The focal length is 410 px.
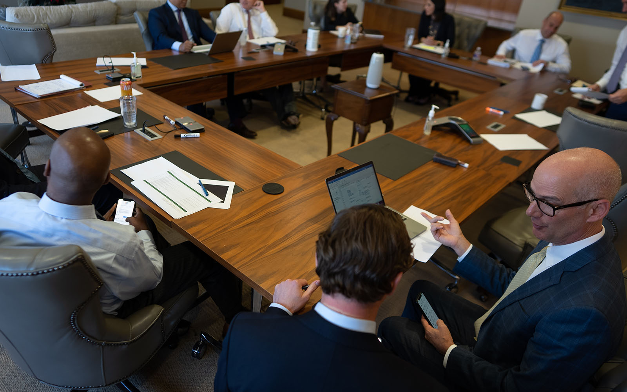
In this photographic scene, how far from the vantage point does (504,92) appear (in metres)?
3.64

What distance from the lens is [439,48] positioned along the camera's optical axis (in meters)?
4.77

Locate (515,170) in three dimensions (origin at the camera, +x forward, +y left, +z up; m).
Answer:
(2.29, -1.13, 0.14)

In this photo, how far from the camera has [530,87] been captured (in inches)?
151

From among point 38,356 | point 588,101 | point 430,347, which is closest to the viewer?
point 38,356

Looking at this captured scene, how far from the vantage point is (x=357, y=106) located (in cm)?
341

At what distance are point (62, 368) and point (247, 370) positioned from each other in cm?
69

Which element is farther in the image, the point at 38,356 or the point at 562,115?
the point at 562,115

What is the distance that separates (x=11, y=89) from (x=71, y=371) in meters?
2.06

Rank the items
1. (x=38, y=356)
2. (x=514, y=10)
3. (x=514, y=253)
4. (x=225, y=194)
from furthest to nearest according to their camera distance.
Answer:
(x=514, y=10) > (x=514, y=253) > (x=225, y=194) > (x=38, y=356)

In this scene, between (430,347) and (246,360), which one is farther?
(430,347)

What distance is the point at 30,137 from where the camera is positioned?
11.3 ft

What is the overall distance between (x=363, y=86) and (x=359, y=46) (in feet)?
4.43

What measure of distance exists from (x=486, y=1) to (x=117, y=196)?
269 inches

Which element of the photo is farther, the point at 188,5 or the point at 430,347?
the point at 188,5

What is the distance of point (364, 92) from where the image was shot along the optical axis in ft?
11.1

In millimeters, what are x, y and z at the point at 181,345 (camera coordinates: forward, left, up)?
(1919, 614, -696)

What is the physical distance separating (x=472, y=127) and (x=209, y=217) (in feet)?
6.37

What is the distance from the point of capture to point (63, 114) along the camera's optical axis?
2258mm

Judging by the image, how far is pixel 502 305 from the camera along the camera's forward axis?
1330 millimetres

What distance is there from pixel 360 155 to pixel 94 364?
1.55m

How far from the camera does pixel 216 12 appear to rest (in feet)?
15.2

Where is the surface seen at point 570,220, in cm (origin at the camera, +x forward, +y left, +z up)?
(125, -78, -7)
